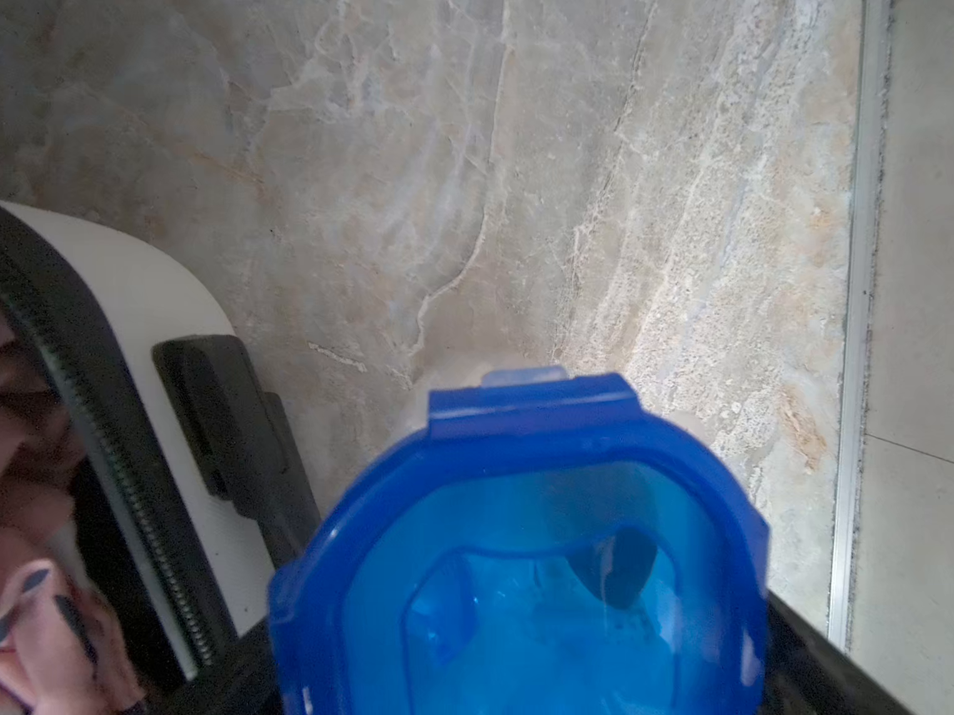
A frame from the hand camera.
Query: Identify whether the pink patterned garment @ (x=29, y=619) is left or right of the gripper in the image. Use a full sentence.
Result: With the gripper as reference, the pink patterned garment @ (x=29, y=619) sits to the left.
